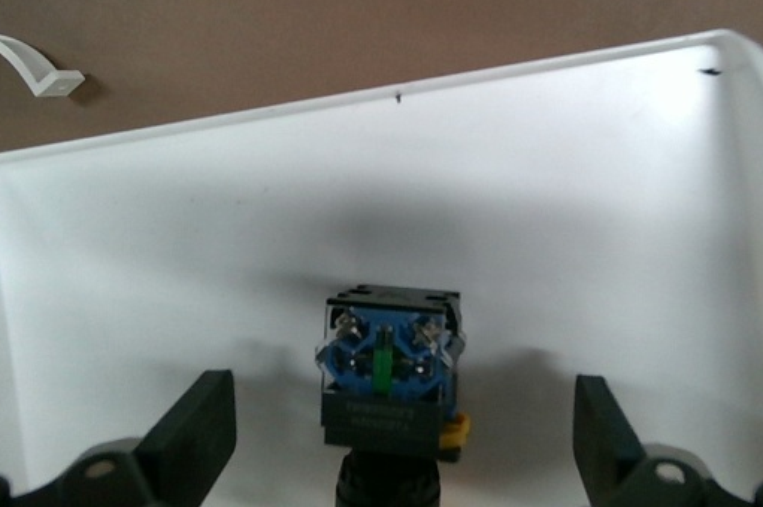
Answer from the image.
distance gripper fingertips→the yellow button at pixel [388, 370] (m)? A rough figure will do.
0.02 m
